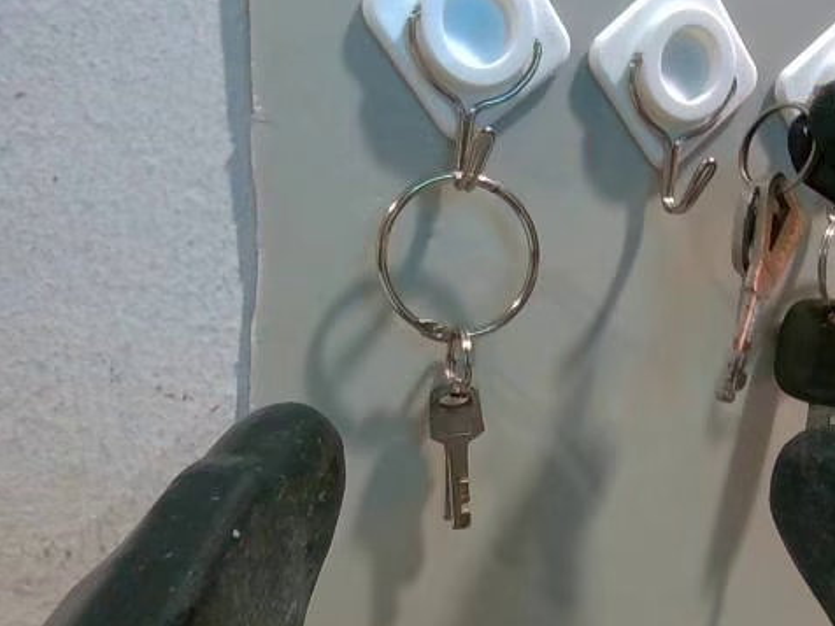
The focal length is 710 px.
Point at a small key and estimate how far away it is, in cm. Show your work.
Position in the image: (455, 411)
Opposite edges: (456, 393), (456, 528)
Span in pixels = 528 - 393 = 135 px
True span ≈ 3.7 cm
Depth = focal length · true span / span in pixels = 710 · 3.7 / 135 = 19.5 cm
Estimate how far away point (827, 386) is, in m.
0.215
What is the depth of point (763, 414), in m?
0.232
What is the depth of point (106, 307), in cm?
16.4
